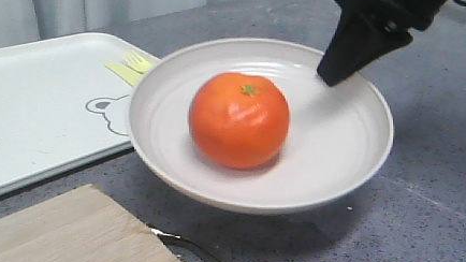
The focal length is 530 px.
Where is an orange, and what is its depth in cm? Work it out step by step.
Location: (238, 115)
Endpoints: (189, 120), (289, 120)
Size in the image = 289 - 189 = 100 px
Physical size ≈ 7.1 cm
Distance = focal length · physical size / size in the image = 530 · 7.1 / 100 = 37.6 cm
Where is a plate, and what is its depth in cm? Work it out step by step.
Location: (339, 141)
Endpoints: (128, 126), (392, 126)
Size in the image = 392 - 128 = 264 px
Physical size ≈ 19.1 cm
Distance = focal length · physical size / size in the image = 530 · 19.1 / 264 = 38.3 cm
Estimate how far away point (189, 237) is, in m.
0.395
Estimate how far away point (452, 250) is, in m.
0.410
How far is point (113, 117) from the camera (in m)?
0.528
